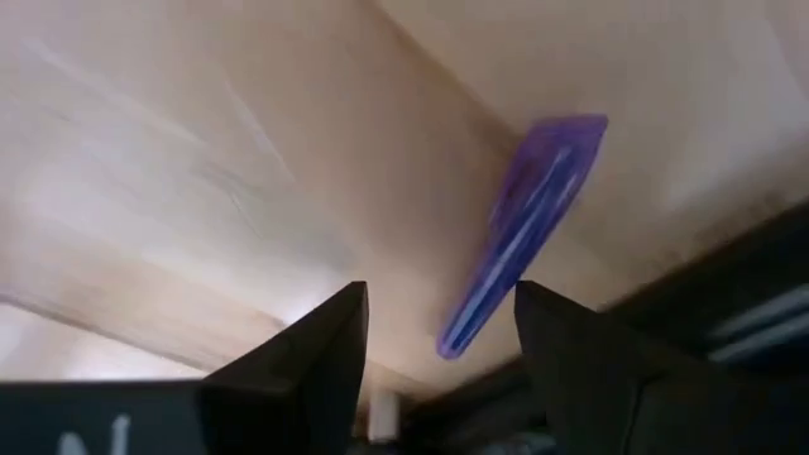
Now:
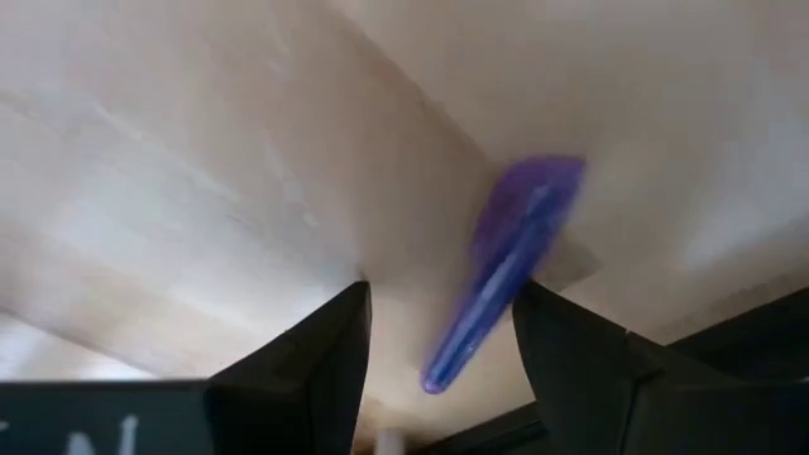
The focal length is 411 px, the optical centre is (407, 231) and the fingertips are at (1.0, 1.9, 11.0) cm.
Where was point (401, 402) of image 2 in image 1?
[405, 367]
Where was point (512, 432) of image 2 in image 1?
[501, 385]
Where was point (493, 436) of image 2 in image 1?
[482, 391]
